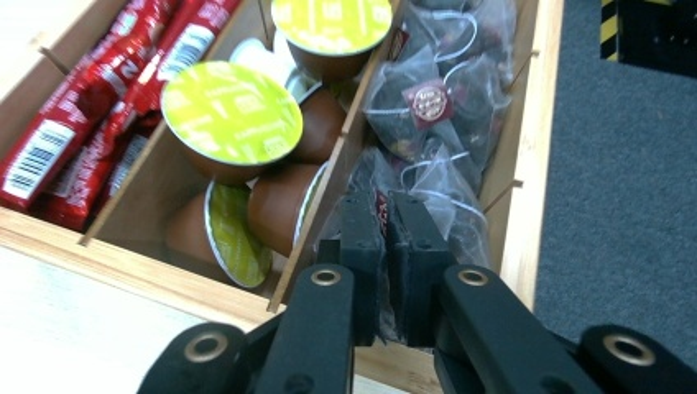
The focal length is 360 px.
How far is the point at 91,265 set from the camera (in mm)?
118

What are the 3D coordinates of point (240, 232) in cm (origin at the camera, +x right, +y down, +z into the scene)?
(-4.7, 1.6, 15.6)

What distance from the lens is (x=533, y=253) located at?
12.2 cm

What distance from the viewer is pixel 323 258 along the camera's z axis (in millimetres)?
89

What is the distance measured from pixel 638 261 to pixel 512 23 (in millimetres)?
920

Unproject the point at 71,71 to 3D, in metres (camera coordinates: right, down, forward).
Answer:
(-0.130, -0.059, 0.167)

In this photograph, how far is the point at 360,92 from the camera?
0.498 feet

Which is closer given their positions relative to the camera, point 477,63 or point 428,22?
point 477,63

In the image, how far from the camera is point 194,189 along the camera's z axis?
17.2 cm

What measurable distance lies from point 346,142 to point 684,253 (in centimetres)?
109.0

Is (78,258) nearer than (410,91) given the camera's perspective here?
Yes

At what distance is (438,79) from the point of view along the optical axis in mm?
172

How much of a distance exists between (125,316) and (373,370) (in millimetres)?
144

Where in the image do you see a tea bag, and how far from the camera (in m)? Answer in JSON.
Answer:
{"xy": [459, 222], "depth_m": 0.133}

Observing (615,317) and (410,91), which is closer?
(410,91)

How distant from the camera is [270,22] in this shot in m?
0.20

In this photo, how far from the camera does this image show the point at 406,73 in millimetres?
170

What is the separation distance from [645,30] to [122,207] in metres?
1.56
